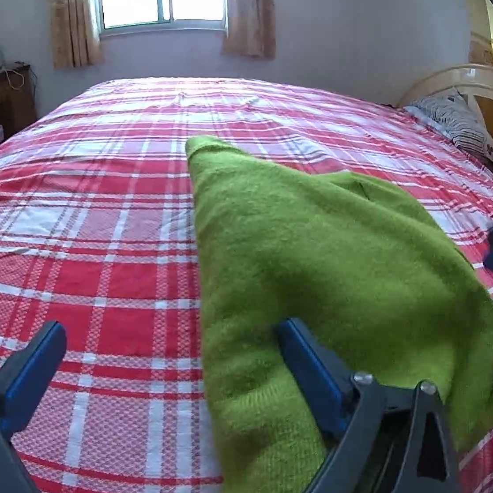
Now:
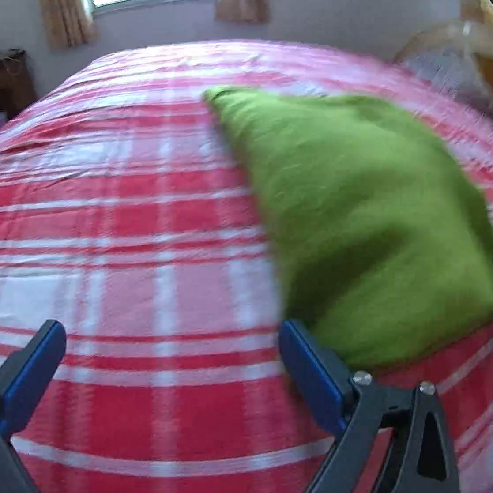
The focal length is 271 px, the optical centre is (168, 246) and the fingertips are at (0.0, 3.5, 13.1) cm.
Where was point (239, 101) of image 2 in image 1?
[217, 167]
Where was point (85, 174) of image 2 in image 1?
[31, 251]
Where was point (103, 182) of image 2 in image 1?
[45, 267]
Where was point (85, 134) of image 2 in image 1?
[45, 193]
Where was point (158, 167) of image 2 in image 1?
[109, 253]
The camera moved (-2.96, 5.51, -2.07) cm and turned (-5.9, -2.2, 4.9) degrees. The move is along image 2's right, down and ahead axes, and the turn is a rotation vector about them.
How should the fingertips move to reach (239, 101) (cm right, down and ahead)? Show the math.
Same point in image 1: (217, 167)
Lens distortion: too large to triangulate
Depth: about 20.9 cm
Right of the camera: about 6.3 cm
Down from the camera: about -12.8 cm
Offset = (right, down, depth) - fingertips = (6.3, -12.8, 20.9) - (0.0, 3.5, 13.1) = (6.3, -16.3, 7.8) cm
Is that point where the fingertips would close? no
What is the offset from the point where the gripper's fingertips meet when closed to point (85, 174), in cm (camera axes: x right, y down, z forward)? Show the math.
Same point in image 1: (31, 251)
Lens distortion: too large to triangulate
Depth: about 22.0 cm
Right of the camera: about -7.1 cm
Down from the camera: about -6.2 cm
Offset = (right, down, depth) - fingertips = (-7.1, -6.2, 22.0) - (0.0, 3.5, 13.1) = (-7.1, -9.7, 8.9) cm
Is that point where the fingertips would close? no
